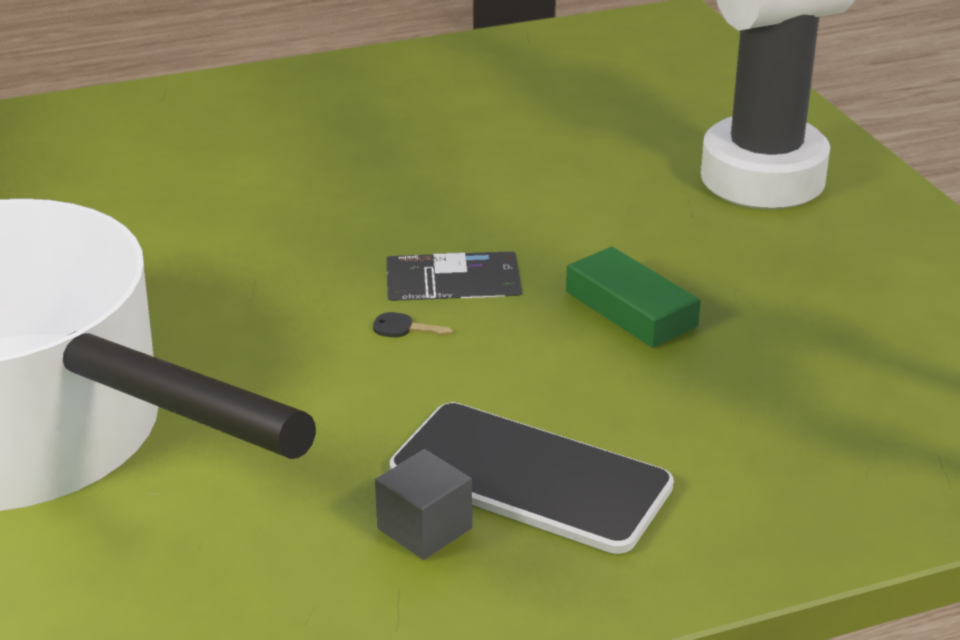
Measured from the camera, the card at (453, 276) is 102.8 centimetres away.
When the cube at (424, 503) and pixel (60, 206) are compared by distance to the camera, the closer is the cube at (424, 503).
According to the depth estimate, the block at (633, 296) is 96.8 centimetres from the camera.
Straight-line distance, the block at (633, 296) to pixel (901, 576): 25.5 centimetres.
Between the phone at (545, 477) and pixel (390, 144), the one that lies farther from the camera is pixel (390, 144).
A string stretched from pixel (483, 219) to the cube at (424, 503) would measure 34.6 centimetres.
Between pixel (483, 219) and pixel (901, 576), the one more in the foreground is pixel (901, 576).
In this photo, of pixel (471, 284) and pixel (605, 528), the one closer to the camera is pixel (605, 528).
